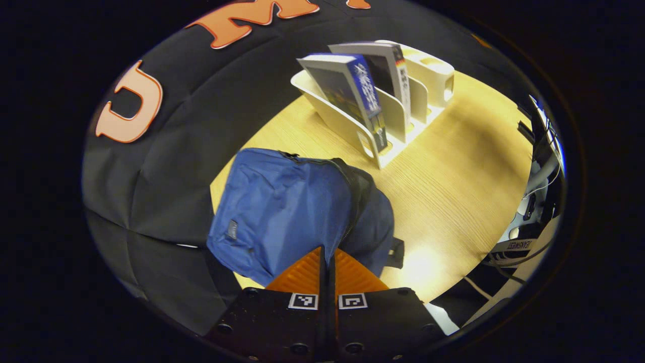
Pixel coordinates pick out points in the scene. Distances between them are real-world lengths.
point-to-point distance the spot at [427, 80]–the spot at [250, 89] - 511 mm
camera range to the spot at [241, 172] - 346 mm
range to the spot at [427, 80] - 242 mm
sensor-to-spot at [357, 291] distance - 74 mm
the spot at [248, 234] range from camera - 296 mm
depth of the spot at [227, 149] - 543 mm
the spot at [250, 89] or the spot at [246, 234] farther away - the spot at [250, 89]
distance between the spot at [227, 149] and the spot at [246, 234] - 425 mm
